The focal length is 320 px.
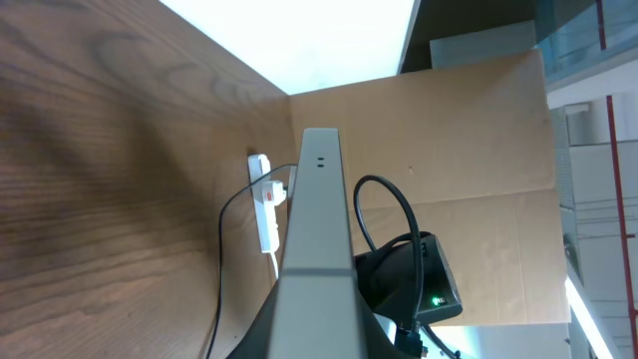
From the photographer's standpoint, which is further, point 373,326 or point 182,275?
point 182,275

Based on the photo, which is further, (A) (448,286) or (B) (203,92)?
(B) (203,92)

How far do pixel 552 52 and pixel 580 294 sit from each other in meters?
2.074

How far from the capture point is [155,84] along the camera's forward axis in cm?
41.2

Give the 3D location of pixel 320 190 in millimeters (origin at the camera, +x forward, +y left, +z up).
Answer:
(107, 0, -4)

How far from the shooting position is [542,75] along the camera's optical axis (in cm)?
93.5

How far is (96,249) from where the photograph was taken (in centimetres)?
29.5

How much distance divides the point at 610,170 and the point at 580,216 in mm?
430

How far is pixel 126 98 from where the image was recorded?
359mm

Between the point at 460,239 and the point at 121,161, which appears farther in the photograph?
the point at 460,239

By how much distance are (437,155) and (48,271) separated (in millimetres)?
964

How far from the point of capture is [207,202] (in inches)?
19.77

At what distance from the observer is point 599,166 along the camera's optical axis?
2598 millimetres

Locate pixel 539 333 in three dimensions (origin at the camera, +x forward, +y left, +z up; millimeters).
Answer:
(3150, -2143, -1507)

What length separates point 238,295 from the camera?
561mm

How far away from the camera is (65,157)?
0.909ft

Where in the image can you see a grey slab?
[318,229]

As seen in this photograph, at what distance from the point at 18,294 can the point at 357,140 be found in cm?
92.9
